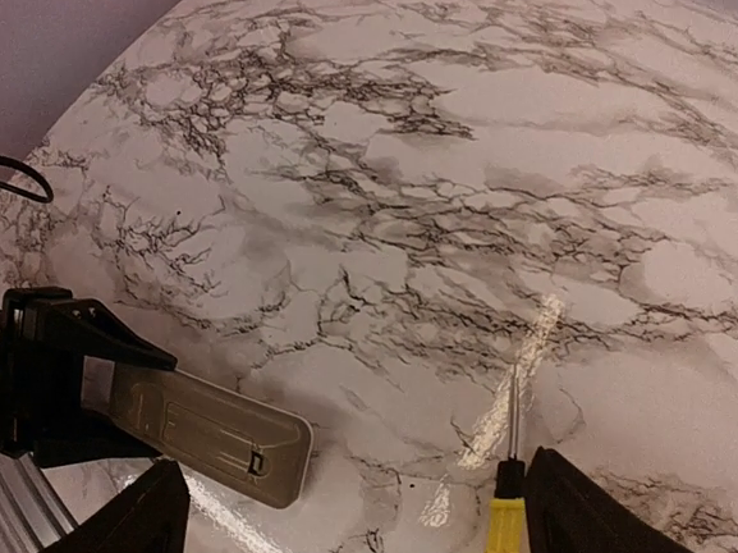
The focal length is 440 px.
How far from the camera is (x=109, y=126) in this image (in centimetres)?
43.0

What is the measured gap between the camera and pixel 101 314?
0.231 meters

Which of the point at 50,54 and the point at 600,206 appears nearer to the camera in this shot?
the point at 600,206

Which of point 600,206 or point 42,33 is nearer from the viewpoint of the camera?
point 600,206

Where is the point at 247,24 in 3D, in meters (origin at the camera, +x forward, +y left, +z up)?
(0.459, 0.144, 0.303)

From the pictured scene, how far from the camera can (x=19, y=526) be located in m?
0.229

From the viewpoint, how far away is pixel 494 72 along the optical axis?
32.7cm

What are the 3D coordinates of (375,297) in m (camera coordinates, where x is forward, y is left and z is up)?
(0.260, -0.004, -0.012)

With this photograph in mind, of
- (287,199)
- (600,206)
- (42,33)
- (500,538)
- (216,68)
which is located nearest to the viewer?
(500,538)

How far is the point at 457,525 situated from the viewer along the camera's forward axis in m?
0.193

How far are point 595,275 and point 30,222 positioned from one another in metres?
0.535

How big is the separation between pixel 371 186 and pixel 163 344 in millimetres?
181

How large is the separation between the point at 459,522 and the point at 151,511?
0.167m

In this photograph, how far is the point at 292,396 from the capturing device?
9.58 inches

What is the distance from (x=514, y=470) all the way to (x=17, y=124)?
0.730 meters

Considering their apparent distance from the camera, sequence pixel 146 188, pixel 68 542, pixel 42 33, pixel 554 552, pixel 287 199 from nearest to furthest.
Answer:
1. pixel 68 542
2. pixel 554 552
3. pixel 287 199
4. pixel 146 188
5. pixel 42 33

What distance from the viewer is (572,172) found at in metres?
0.270

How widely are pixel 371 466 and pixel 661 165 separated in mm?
271

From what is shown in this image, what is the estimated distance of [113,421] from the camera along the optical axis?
22.5cm

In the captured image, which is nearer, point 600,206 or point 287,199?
point 600,206

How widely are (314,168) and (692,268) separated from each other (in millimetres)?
269

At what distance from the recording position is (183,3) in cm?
55.8

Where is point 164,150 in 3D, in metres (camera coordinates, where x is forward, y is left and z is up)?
(0.376, 0.194, 0.119)
